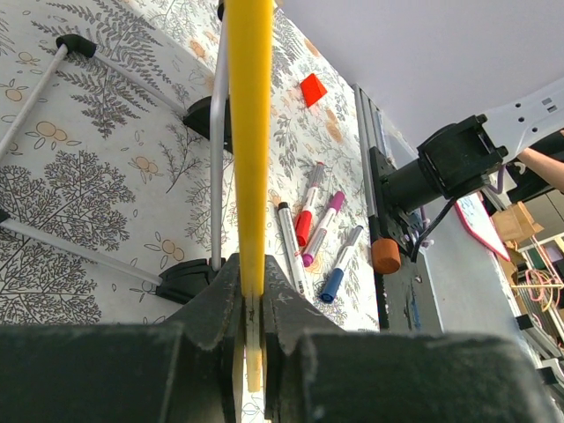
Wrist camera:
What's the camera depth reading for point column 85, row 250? 19 centimetres
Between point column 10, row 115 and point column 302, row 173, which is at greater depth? point column 302, row 173
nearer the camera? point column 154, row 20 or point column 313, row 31 point column 154, row 20
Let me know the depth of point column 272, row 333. 7 centimetres
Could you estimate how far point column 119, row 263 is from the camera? 20 centimetres
